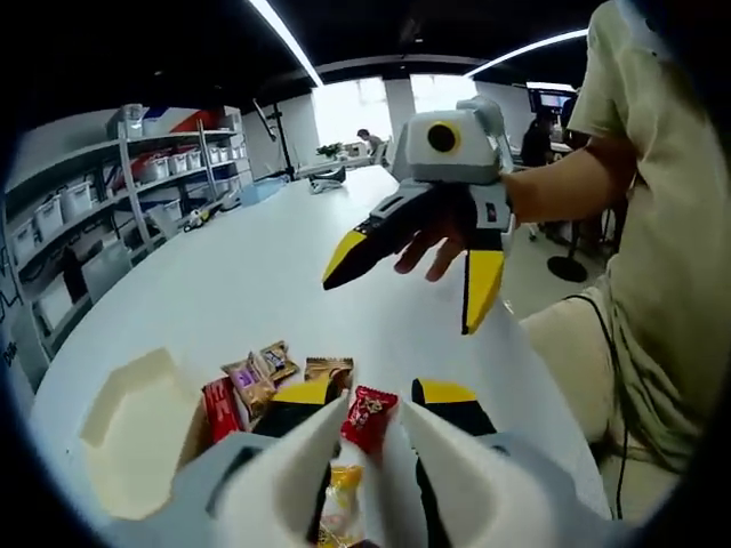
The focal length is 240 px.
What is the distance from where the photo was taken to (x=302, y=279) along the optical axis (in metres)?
0.326

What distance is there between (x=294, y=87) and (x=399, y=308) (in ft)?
18.789

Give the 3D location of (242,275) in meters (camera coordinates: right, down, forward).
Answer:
(-0.218, 0.004, 0.370)

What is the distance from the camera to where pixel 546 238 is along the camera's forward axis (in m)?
1.874

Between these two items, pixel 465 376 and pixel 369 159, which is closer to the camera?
pixel 465 376

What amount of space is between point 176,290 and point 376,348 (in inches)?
17.03

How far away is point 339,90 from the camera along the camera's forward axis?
13.593 ft

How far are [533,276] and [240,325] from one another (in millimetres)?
1729

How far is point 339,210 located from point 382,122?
5.001 metres

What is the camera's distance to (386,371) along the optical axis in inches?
6.99

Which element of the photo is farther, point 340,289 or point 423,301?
point 340,289

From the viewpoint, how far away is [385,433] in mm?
132

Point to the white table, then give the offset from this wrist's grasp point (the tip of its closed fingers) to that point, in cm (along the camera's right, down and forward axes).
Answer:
(263,274), offset (-16.9, -4.8, 23.4)

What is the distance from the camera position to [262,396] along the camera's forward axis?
0.489ft

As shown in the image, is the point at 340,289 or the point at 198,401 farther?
the point at 340,289

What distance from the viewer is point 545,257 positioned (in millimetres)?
1583

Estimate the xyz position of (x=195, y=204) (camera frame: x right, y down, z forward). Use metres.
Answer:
(-2.493, -0.975, 2.677)

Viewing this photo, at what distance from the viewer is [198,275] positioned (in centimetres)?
41.3
